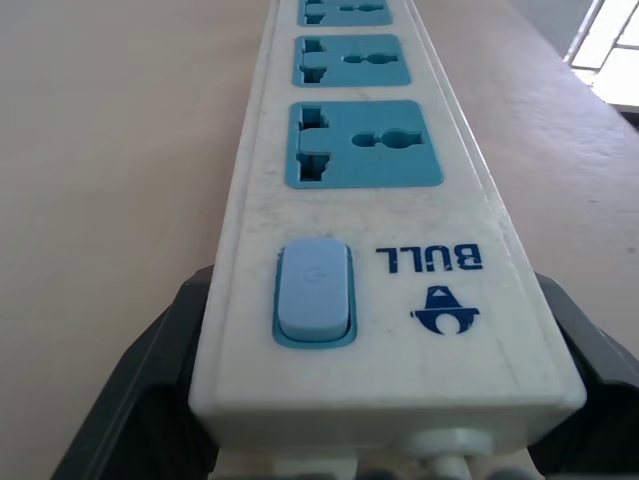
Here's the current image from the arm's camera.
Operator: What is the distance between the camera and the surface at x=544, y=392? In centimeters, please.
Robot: 5.5cm
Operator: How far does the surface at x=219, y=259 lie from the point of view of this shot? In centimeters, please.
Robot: 7.1cm
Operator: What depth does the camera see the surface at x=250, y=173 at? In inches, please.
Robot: 3.4in
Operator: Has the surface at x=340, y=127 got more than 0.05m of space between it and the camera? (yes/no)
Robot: yes
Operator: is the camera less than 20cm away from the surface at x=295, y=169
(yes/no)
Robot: yes
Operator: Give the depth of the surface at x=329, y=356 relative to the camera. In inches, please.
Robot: 2.3in
